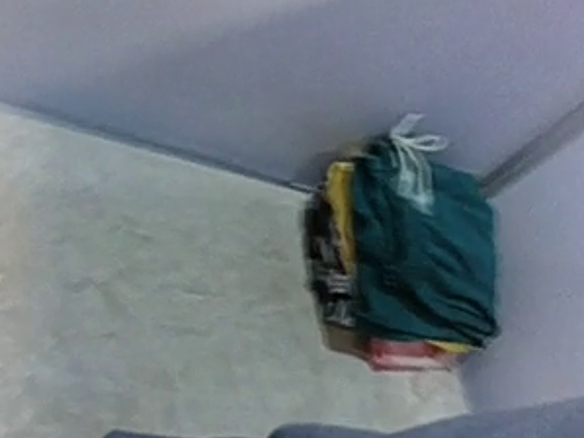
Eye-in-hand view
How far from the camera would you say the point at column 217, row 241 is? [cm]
approximately 78.9 cm
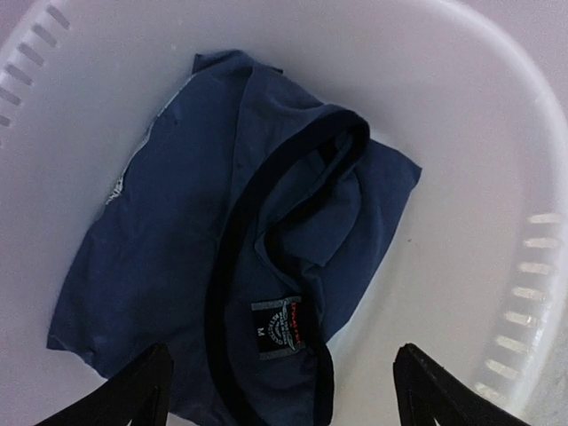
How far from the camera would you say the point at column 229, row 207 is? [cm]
approximately 21.0 cm
